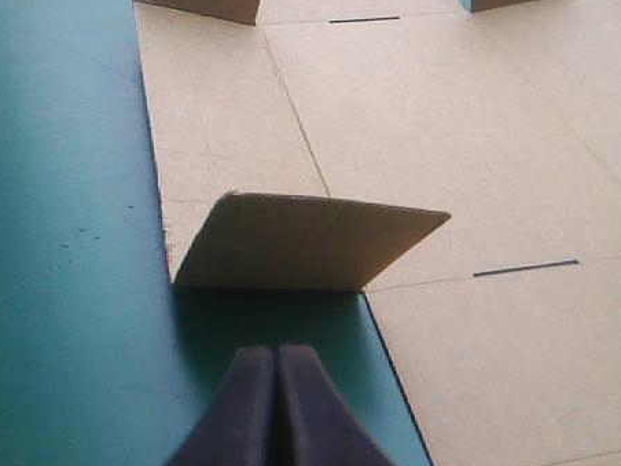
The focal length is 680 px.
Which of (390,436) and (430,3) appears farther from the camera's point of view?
(430,3)

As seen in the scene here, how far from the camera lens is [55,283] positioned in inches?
12.61

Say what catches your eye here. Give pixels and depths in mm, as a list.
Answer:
- teal-green cover [3,265]: 325 mm

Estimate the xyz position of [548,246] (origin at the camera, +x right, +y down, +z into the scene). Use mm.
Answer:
(122, 7, 358)

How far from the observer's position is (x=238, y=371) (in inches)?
4.09

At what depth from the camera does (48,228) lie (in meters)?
0.345

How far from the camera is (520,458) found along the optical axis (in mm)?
274

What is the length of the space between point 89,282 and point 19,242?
0.048 metres

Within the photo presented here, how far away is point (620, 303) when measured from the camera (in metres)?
0.335

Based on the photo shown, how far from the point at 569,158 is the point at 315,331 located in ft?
0.662

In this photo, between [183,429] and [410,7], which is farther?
[410,7]

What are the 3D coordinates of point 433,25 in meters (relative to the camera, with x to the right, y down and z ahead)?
(0.092, -0.156, 0.513)

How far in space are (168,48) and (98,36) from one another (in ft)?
0.185

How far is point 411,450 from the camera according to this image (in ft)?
0.896

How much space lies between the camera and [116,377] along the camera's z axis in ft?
0.939

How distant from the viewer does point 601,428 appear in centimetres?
28.7

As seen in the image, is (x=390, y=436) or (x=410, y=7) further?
(x=410, y=7)

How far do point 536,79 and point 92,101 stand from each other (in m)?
0.294
